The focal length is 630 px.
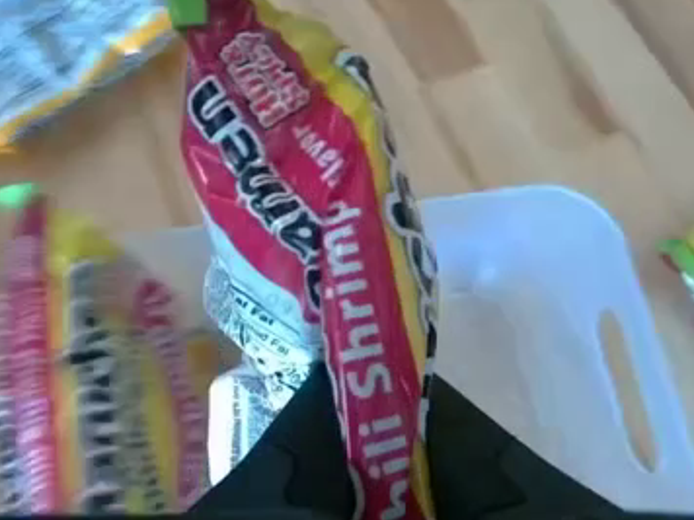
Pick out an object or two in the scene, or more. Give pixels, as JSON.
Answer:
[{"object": "clear bin", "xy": [568, 318]}]

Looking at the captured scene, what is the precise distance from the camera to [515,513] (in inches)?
2.32

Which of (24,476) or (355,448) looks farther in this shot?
(24,476)

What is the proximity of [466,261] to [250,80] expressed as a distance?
0.677ft

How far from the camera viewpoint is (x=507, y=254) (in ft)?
0.97

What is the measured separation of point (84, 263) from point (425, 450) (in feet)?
0.44

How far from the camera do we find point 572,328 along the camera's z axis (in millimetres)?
292

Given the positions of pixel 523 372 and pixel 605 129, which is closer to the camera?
pixel 523 372

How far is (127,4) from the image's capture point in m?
0.31

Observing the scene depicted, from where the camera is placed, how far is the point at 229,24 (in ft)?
0.34

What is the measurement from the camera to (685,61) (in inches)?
14.06

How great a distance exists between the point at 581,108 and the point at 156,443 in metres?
0.28

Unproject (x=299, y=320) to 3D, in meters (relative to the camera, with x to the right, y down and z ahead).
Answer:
(-0.008, 0.010, 0.100)

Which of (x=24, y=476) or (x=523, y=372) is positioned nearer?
(x=24, y=476)

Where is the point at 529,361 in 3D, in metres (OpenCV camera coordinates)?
(0.081, 0.046, 0.284)

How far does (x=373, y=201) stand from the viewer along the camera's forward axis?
0.09 m

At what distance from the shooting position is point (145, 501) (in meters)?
0.16

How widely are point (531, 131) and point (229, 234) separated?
26.4 cm
